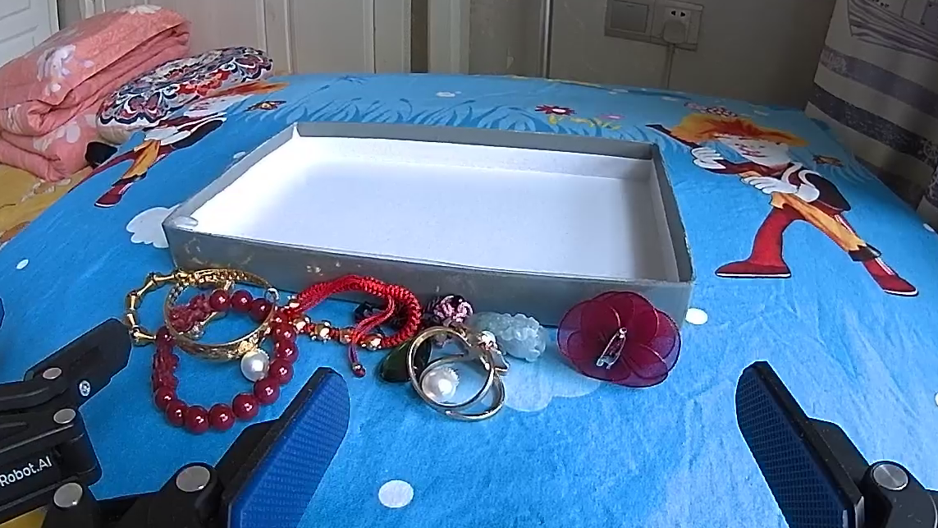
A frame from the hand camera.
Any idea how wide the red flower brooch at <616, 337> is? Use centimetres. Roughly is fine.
5 centimeters
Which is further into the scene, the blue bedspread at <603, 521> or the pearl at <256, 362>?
the pearl
